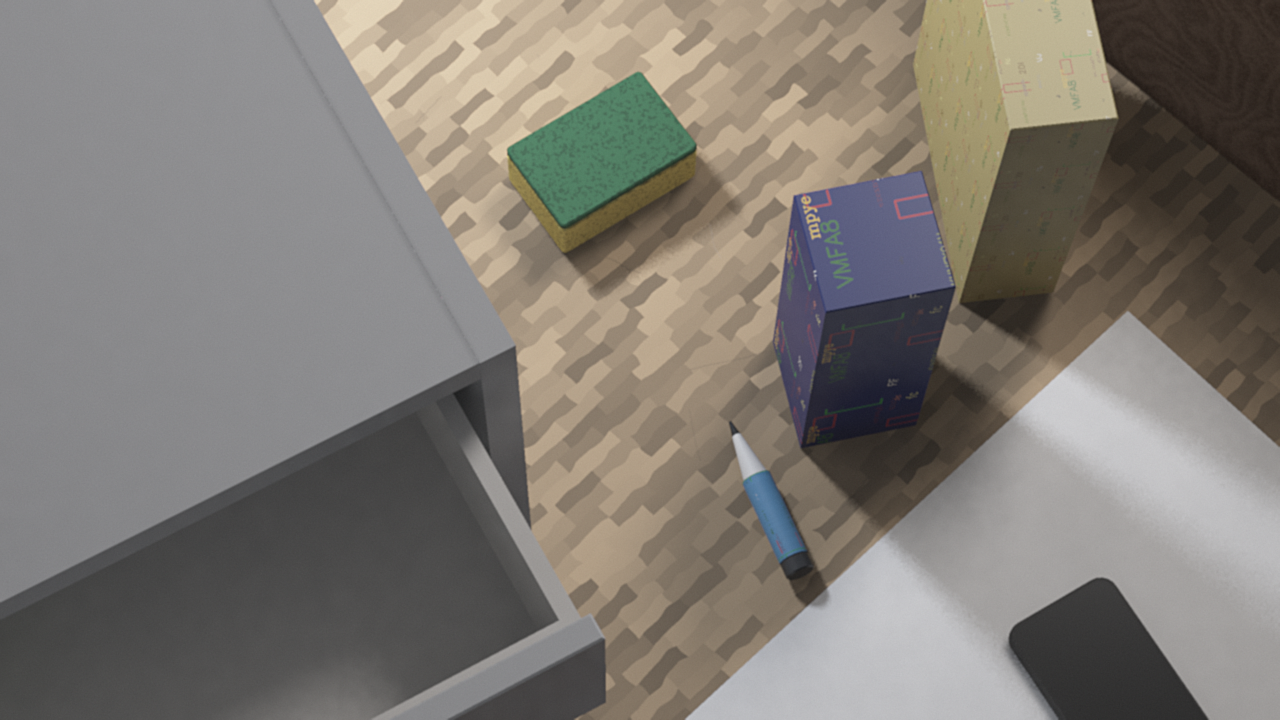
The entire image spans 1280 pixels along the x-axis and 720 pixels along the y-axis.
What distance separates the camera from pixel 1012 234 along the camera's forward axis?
58.21 inches

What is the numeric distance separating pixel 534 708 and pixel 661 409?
50.3 centimetres

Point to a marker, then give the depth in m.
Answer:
(772, 511), 1.488 m

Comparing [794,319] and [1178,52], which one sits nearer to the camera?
[794,319]

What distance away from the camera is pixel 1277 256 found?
157.4cm

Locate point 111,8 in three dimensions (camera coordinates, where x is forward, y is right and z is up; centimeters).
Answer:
(109.8, -22.4, 14.9)

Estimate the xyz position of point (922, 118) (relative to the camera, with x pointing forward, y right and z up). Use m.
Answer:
(1.610, 0.176, 0.150)

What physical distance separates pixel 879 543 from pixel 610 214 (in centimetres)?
25.7

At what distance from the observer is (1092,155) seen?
1.398 meters

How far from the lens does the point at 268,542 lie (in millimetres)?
1120

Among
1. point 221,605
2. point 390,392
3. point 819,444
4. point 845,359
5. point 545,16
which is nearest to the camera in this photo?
point 390,392

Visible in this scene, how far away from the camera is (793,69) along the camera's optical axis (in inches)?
63.87

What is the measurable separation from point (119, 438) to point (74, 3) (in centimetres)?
20.1

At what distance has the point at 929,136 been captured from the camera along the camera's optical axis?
62.79 inches

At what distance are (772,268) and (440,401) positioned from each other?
532 mm

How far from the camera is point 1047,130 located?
4.476 ft

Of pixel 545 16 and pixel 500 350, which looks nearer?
pixel 500 350

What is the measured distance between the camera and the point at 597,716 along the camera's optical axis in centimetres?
145.7
